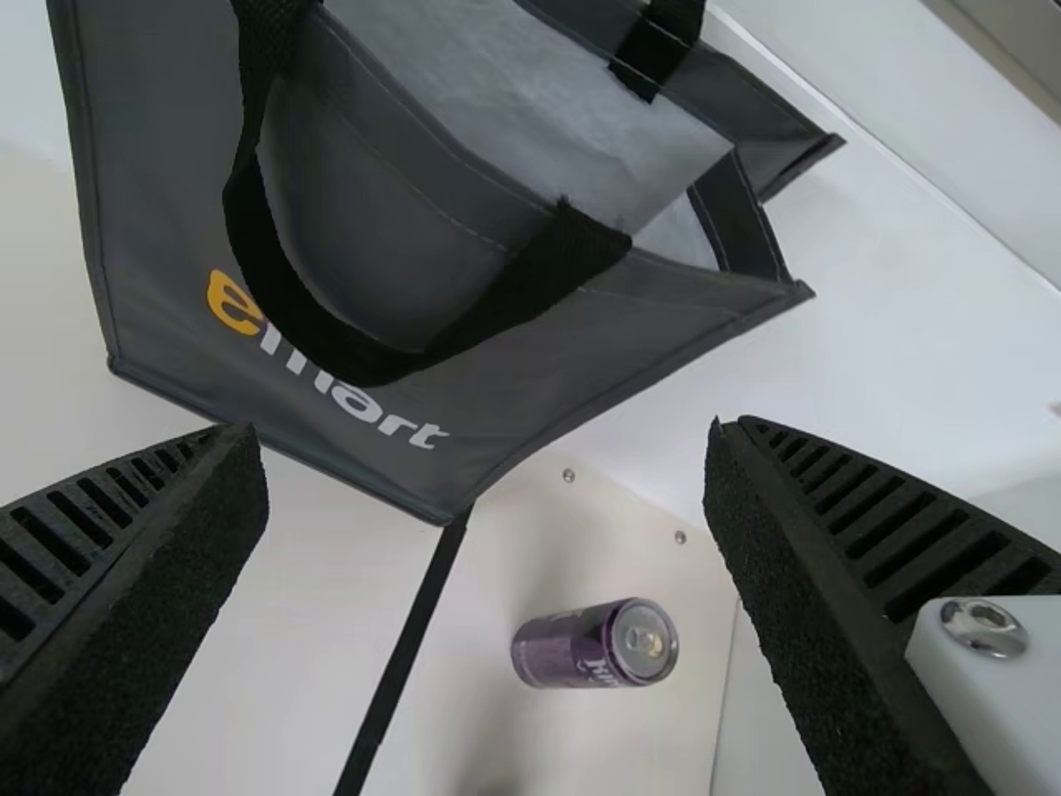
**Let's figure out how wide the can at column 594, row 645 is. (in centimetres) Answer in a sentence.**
It measures about 5.3 centimetres.

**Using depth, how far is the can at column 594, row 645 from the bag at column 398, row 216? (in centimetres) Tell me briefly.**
Best guess: 32.7 centimetres.

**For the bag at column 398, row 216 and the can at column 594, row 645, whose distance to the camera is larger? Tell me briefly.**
The can, by depth.

